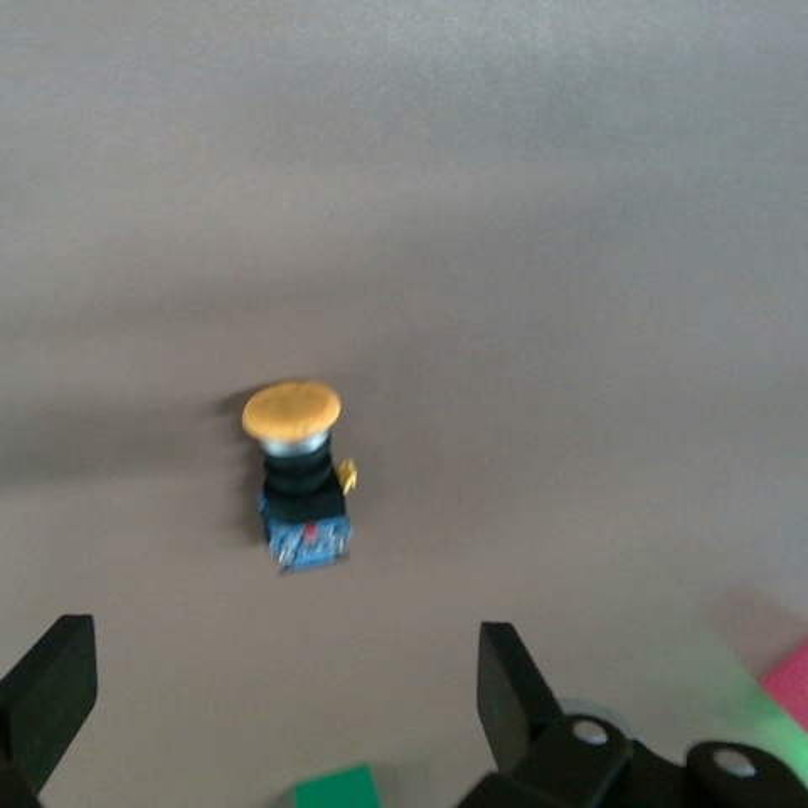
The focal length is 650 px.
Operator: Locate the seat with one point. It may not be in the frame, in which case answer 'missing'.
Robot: missing
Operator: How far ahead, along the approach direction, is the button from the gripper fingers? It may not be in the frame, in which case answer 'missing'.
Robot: About 10.2 centimetres, forward only.
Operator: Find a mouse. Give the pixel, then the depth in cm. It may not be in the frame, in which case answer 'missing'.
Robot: missing
